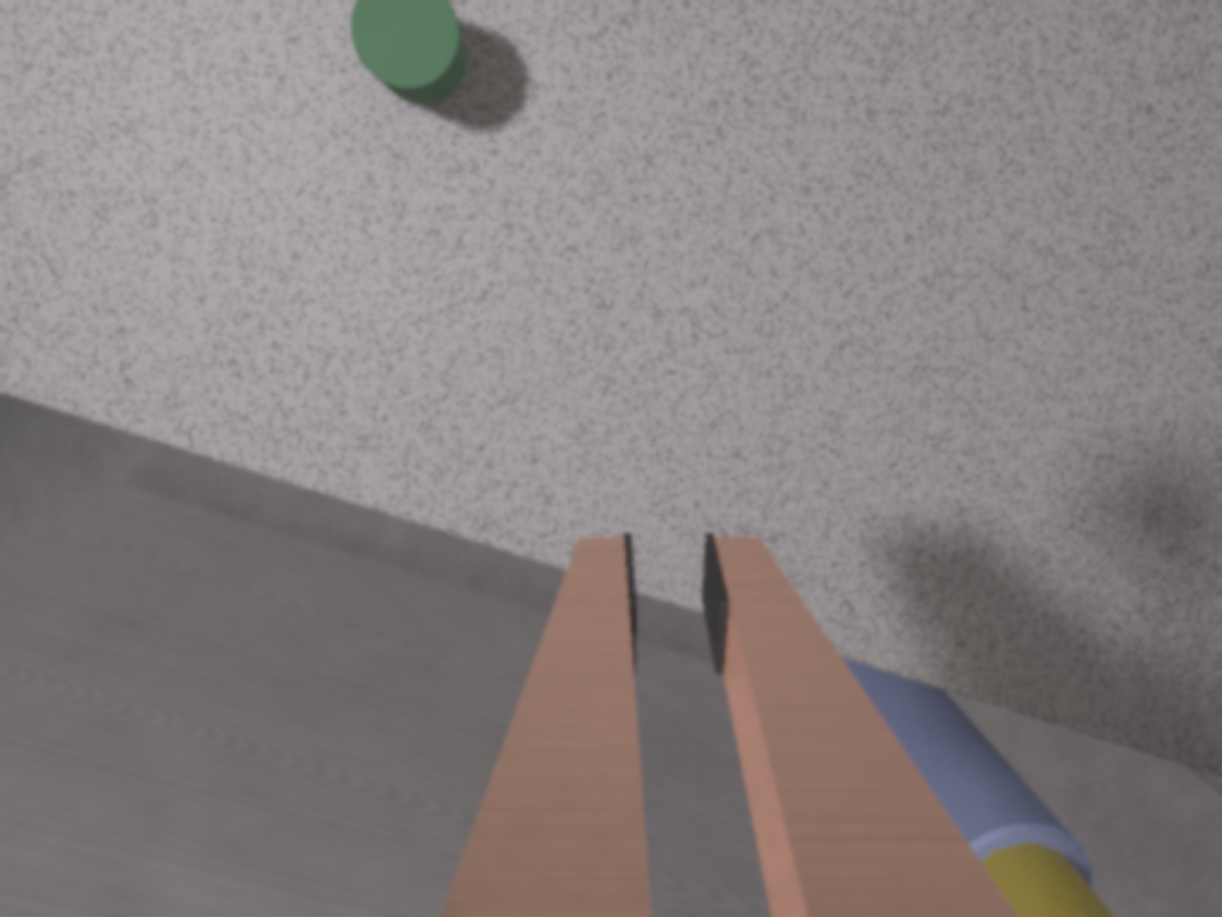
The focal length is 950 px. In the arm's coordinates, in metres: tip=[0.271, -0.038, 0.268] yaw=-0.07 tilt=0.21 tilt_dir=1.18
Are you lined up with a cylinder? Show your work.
Cylinder: pixel (411, 46)
Spot straight below the gripper: (572, 338)
Error right in the image ~ -0.061 m
Error up in the image ~ 0.114 m
Image right, in the arm's axes = (cos(yaw), sin(yaw)) = (cos(-0.07), sin(-0.07)) = (0.998, -0.070)
Image up, in the arm's axes = (-sin(yaw), cos(yaw)) = (0.070, 0.998)
Move = error right * image right + error up * image up = -0.061 * (0.998, -0.070) + 0.114 * (0.070, 0.998) = (-0.053, 0.118) m
Goal = tip + move = (0.271, -0.038) + (-0.053, 0.118) = (0.218, 0.080) m
Length of the move = sqrt((-0.053)**2 + 0.118**2) = 0.129 m
Lined up (within 0.02 m)? 0.129 >= 0.02, so no
